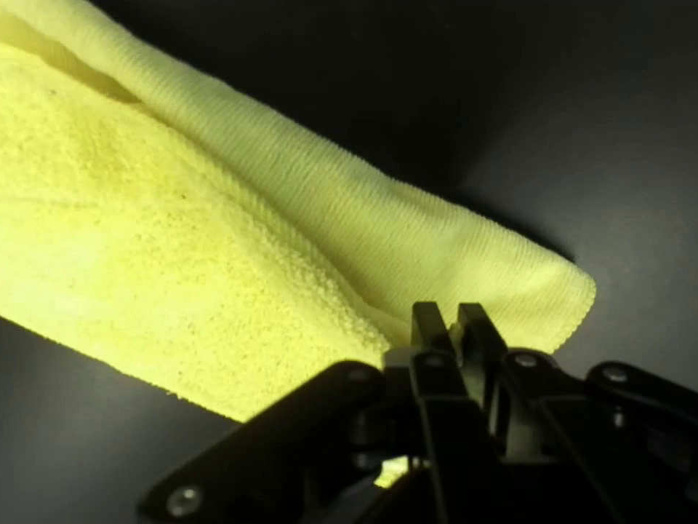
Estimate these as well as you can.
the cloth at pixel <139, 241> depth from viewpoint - 20.6 cm
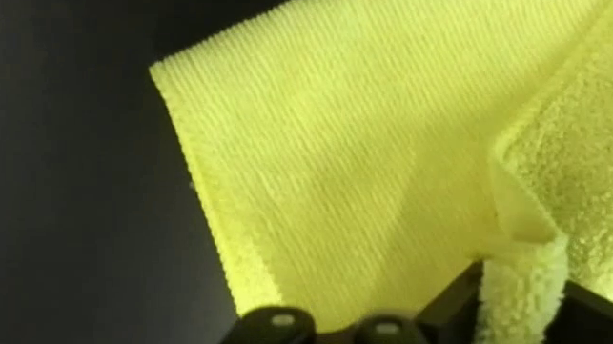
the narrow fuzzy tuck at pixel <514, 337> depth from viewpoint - 14.2 cm
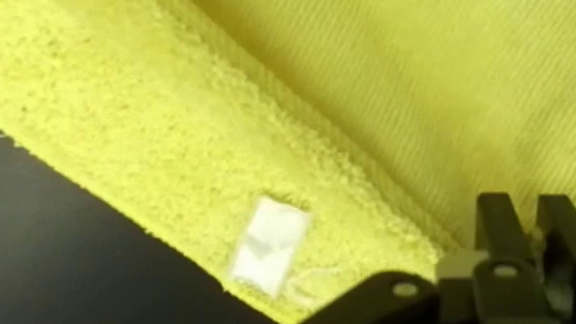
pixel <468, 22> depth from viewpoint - 18.8 cm
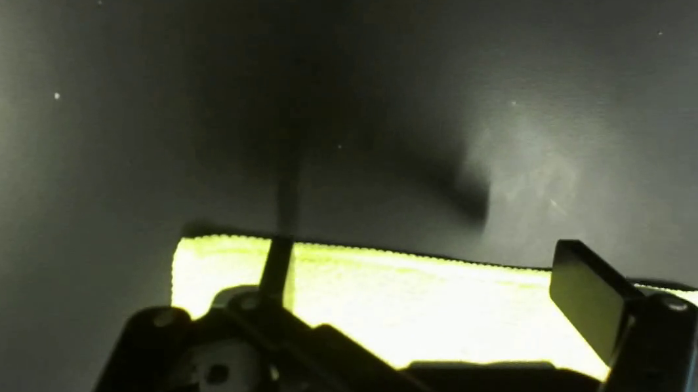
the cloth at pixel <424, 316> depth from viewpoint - 19.7 cm
